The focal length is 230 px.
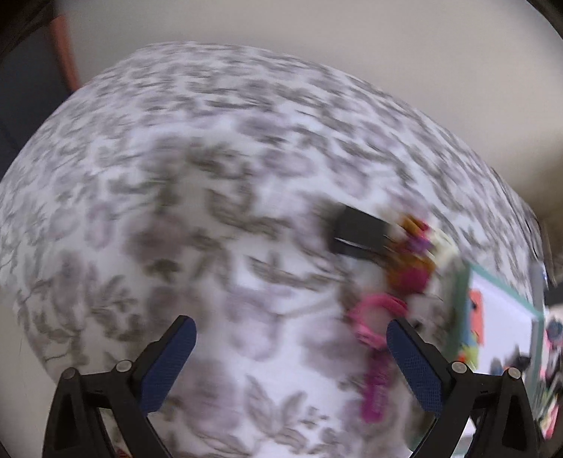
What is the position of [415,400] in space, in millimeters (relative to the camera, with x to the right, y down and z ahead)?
(138, 172, 155)

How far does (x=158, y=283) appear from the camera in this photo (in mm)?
183

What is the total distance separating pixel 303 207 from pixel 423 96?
403 millimetres

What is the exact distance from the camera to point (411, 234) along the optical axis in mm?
198

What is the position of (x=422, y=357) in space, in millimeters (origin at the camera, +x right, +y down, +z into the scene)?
(55, 49, 66)

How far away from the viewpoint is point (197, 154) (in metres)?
0.251

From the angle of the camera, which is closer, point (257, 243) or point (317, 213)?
point (257, 243)

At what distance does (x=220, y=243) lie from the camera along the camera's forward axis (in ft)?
0.679

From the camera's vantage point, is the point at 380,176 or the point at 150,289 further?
the point at 380,176

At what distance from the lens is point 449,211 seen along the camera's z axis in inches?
10.33

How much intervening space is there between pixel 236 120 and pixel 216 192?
12.1 cm

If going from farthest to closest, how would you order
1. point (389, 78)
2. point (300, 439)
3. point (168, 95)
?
point (389, 78) → point (168, 95) → point (300, 439)

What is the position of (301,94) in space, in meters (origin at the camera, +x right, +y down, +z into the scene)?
(0.031, -0.221, 0.331)

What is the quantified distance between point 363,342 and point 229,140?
267mm

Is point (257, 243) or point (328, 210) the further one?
point (328, 210)

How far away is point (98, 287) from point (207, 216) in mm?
139

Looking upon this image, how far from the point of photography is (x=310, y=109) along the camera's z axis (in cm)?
31.1

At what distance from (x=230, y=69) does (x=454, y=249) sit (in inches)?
18.27

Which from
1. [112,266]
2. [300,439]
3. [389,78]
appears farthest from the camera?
[389,78]

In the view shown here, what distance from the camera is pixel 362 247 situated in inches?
7.67

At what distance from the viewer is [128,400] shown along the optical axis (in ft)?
0.141

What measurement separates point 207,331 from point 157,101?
35.7cm

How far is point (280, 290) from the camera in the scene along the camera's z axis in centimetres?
19.5
